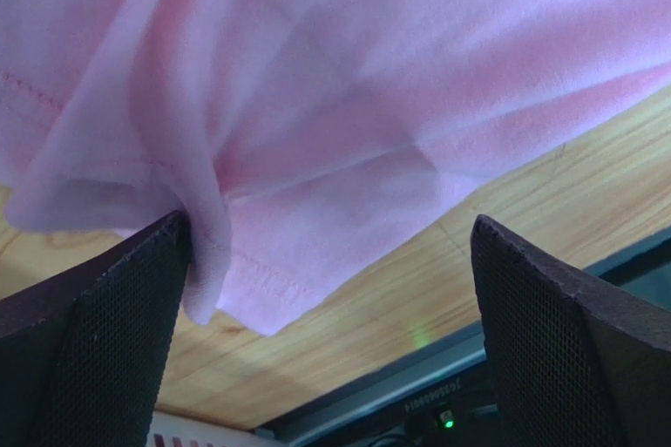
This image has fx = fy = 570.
1. Gripper needs to go left or right to reach the pink cloth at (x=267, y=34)?
left
2. How deep is the pink cloth relative to the fingertips, in the gripper's pointing direction? (in inches) Number only.
0.7
